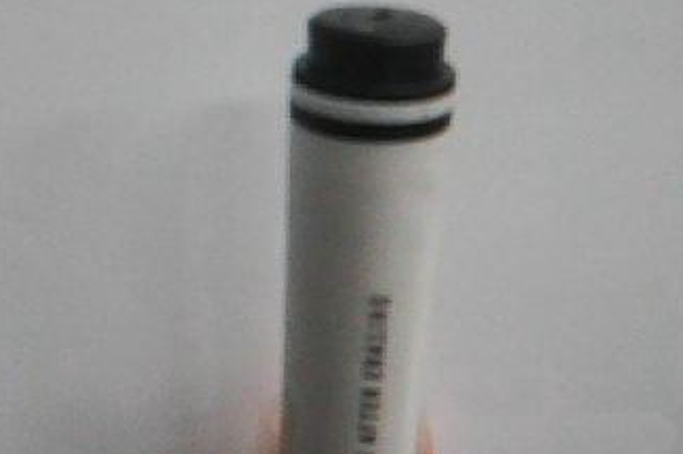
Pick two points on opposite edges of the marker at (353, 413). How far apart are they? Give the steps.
Actual size ≈ 1.3 cm
Endpoints: (283, 408), (419, 419)
Size in pixels = sqrt((419 - 283)^2 + (419 - 408)^2) = 136 px
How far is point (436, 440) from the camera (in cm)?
14.8
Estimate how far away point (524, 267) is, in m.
0.143
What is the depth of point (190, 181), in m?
0.124
